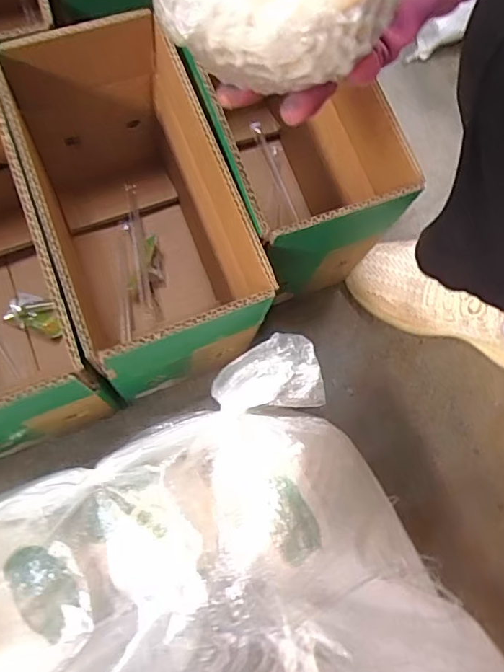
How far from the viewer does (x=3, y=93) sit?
0.38 meters

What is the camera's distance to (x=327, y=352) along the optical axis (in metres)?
0.59

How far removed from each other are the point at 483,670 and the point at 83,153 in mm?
580

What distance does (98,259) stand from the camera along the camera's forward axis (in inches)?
22.86

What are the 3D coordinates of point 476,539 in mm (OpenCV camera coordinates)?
(228, 206, 560)

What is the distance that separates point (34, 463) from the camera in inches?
21.38

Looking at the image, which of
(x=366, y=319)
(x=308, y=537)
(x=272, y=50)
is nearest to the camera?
(x=272, y=50)

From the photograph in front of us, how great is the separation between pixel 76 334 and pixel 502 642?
489 mm

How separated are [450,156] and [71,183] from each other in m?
0.48

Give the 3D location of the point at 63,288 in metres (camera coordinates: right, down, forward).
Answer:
(-0.131, -0.034, 0.356)

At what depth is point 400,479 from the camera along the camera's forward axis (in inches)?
22.48

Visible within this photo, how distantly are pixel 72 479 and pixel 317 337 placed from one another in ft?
0.97

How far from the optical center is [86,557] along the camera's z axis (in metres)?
0.41

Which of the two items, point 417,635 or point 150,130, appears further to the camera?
point 150,130

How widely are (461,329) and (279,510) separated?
28.2 cm

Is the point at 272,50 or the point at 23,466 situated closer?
the point at 272,50

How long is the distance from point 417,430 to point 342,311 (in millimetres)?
152

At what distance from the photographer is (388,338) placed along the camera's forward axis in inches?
23.75

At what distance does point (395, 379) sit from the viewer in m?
0.59

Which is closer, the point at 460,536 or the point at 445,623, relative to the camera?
the point at 445,623

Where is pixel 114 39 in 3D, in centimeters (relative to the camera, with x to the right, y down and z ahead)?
(-11.8, -25.4, 42.6)

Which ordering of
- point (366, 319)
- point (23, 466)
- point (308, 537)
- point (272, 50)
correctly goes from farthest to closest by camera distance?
point (366, 319)
point (23, 466)
point (308, 537)
point (272, 50)

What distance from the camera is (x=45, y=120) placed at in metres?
0.48
